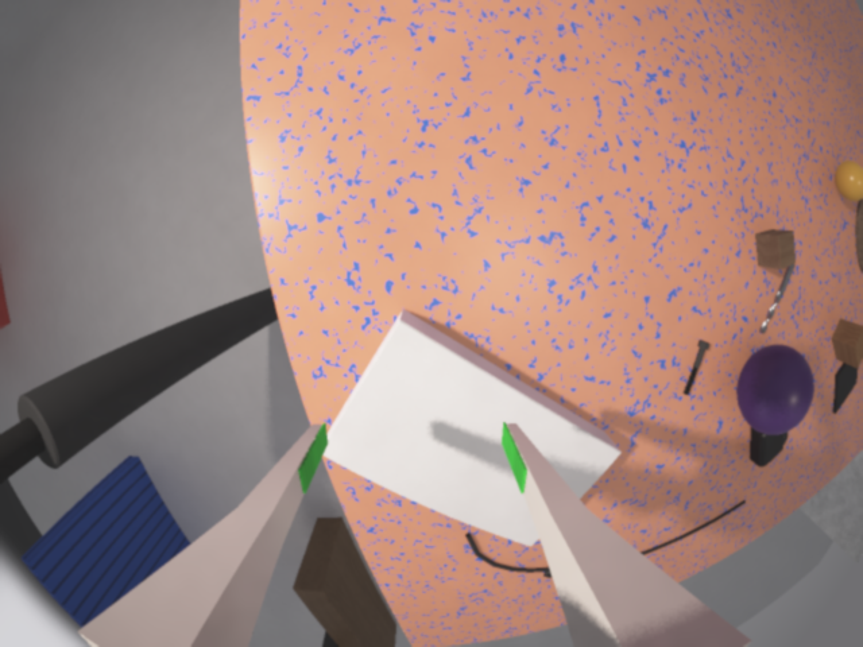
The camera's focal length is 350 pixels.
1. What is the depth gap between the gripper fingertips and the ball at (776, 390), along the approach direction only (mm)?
16 mm
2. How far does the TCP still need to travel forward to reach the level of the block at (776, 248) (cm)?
4 cm
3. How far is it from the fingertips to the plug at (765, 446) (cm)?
31 cm
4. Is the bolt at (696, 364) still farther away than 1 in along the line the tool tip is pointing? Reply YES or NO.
YES
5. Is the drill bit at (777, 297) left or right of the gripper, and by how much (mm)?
right 280 mm
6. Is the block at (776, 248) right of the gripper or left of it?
right
